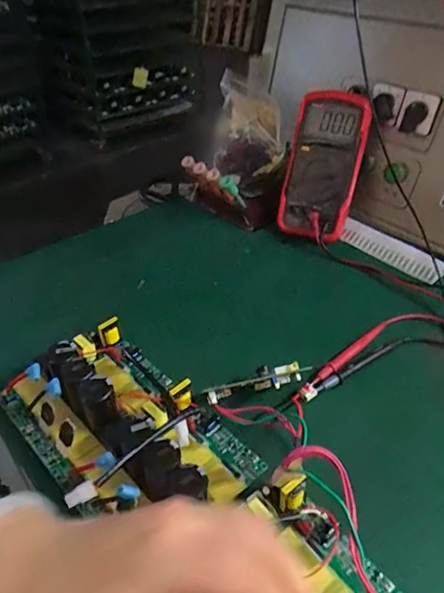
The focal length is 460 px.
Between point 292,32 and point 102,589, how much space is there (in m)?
0.728

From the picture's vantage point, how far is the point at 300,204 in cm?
65.8

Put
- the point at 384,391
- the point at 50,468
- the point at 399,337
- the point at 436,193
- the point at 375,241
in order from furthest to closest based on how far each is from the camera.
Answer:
1. the point at 375,241
2. the point at 436,193
3. the point at 399,337
4. the point at 384,391
5. the point at 50,468

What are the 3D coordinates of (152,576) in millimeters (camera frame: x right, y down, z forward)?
(-29, 116, 193)

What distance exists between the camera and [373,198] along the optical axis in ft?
2.152

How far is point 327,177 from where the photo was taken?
2.113ft

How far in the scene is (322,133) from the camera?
0.623 m

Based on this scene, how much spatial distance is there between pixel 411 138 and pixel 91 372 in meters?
0.489

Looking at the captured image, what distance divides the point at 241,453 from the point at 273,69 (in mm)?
592

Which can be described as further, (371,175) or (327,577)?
(371,175)

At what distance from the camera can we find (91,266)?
693mm

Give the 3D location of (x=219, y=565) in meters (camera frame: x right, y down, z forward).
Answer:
(-0.001, 0.112, 0.194)

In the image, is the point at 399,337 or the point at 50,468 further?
the point at 399,337

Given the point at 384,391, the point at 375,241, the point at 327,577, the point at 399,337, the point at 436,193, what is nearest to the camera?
the point at 327,577

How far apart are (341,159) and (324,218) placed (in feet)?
0.272

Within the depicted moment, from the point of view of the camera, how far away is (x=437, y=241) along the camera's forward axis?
61.0 centimetres

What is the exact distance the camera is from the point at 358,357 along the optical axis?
494 mm

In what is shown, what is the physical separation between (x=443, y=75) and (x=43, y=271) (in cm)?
57.9

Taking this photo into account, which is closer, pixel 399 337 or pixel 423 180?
pixel 399 337

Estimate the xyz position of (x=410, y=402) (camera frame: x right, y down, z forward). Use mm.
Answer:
(186, 105, 458)

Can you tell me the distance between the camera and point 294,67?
72.0 cm

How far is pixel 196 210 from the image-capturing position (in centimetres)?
77.4

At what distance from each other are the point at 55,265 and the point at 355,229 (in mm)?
439
